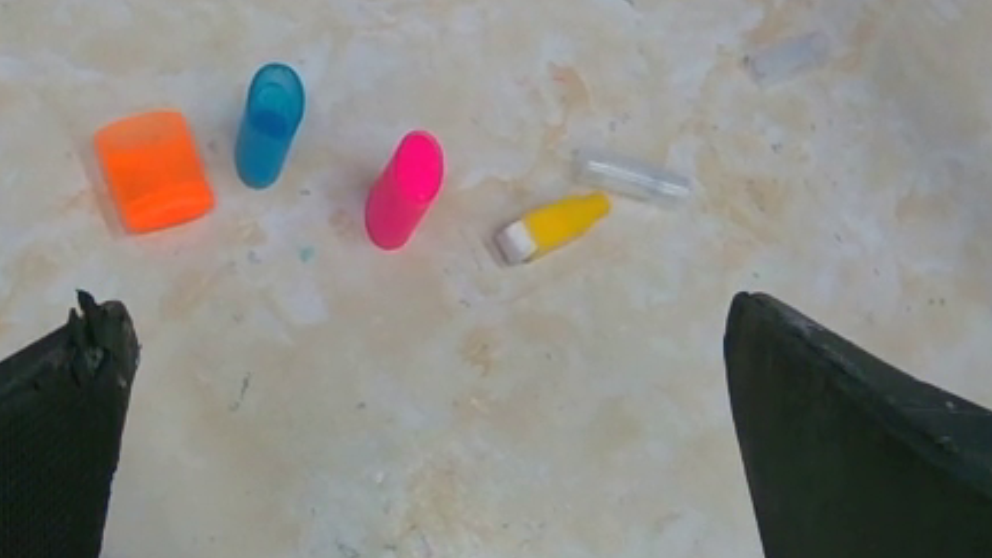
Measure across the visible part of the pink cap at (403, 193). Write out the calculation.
Physical size ~ 3.7 cm
Edges: (375, 242), (435, 141)
Apparent size = sqrt((435 - 375)**2 + (242 - 141)**2) = 117 px
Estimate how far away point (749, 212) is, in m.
0.366
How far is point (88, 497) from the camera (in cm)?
12.7
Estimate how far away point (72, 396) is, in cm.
12.1
